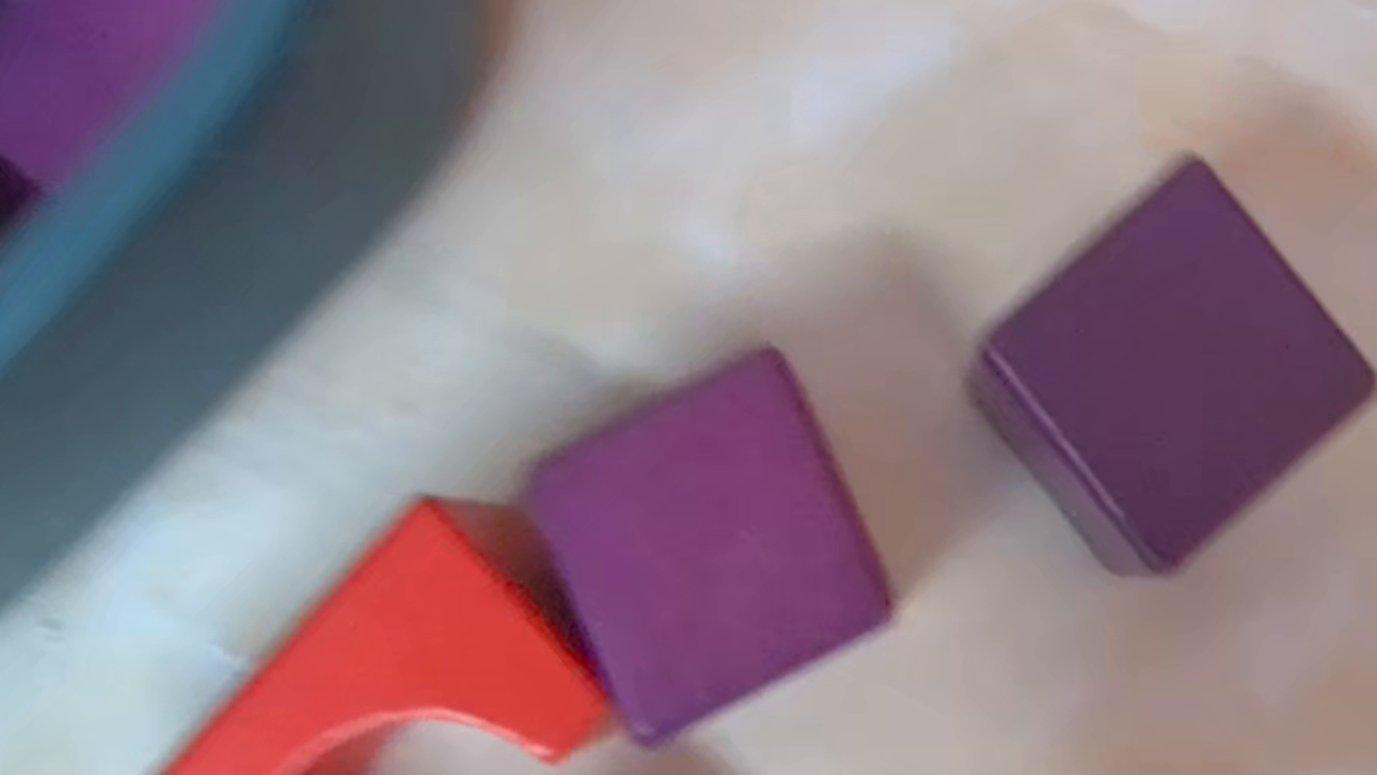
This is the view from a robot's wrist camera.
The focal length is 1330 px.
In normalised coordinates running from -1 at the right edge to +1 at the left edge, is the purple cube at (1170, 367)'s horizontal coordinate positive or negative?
negative

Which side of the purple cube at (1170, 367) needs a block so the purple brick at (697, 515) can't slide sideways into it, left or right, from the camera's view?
left

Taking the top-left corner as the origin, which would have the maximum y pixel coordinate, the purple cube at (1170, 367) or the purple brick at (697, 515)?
the purple brick

